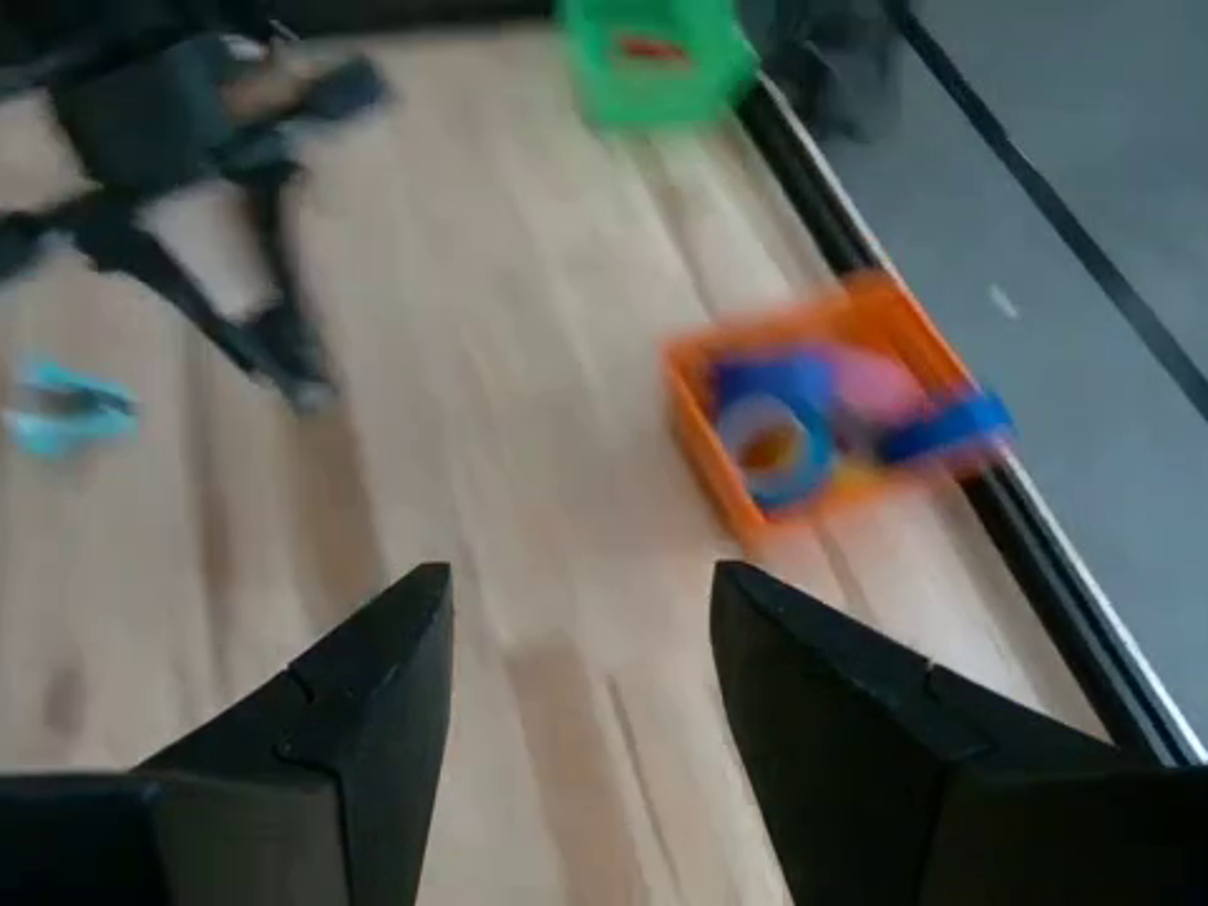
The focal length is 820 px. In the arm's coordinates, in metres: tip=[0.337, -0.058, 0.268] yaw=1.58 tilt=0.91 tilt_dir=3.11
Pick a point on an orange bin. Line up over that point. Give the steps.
Orange bin: at (872, 318)
Going straight down, the gripper lands at: (510, 837)
Error right in the image ≈ 0.201 m
Error up in the image ≈ 0.262 m
Image right, in the arm's axes = (cos(yaw), sin(yaw)) = (cos(1.58), sin(1.58)) = (-0.009, 1.000)
Image up, in the arm's axes = (-sin(yaw), cos(yaw)) = (-1.000, -0.009)
Move = error right × image right + error up × image up = 0.201 × (-0.009, 1.000) + 0.262 × (-1.000, -0.009) = (-0.264, 0.199) m
Target = tip + move = (0.337, -0.058) + (-0.264, 0.199) = (0.073, 0.141) m
Distance to move = √((-0.264)² + 0.199²) = 0.331 m
Lined up to begin with (within 0.02 m)? 0.331 ≥ 0.02, so no
